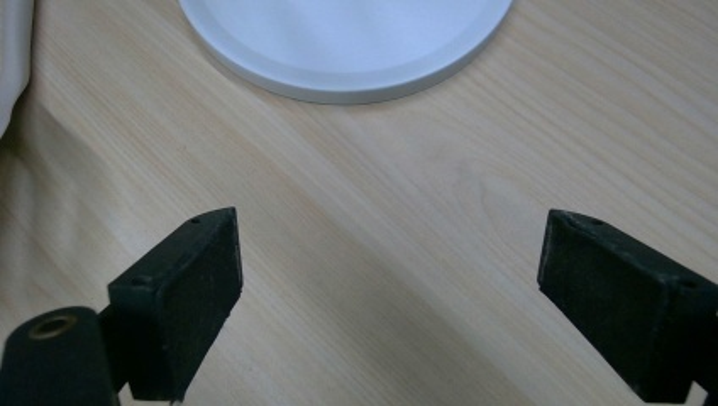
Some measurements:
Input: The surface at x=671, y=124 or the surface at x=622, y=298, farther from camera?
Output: the surface at x=671, y=124
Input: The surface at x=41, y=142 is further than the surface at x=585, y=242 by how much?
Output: 0.111 m
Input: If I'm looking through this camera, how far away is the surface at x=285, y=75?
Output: 0.193 m
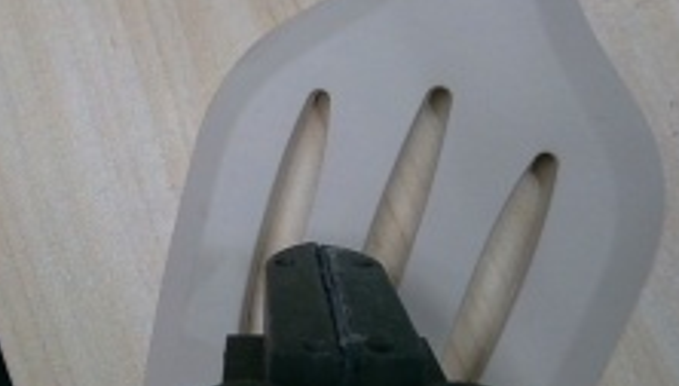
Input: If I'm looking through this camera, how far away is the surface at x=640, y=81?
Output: 0.116 m
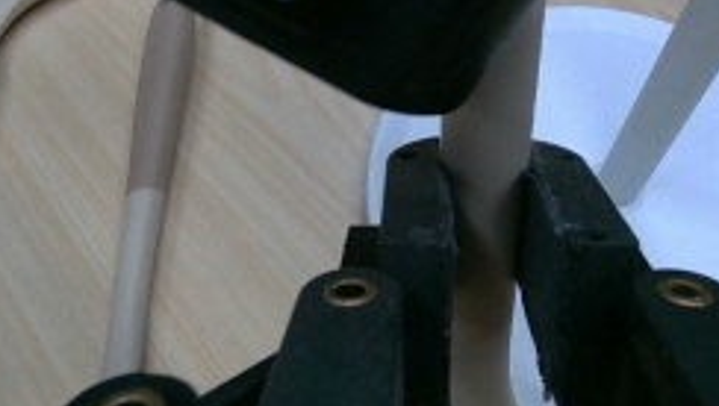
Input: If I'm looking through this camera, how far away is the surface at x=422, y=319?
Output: 0.075 m
